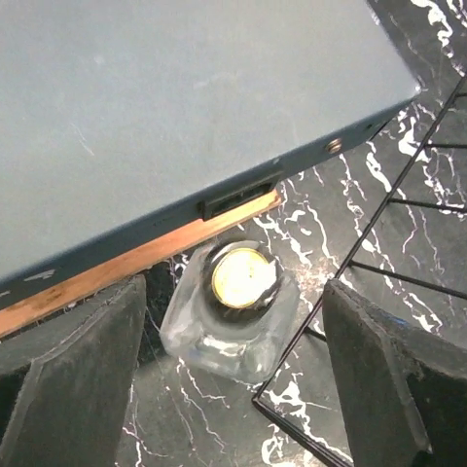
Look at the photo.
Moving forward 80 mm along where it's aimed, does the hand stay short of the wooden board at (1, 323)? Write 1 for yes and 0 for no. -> 1
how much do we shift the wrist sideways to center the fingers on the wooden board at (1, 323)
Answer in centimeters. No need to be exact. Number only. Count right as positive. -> -22
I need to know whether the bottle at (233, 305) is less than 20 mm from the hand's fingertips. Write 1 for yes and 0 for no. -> 1
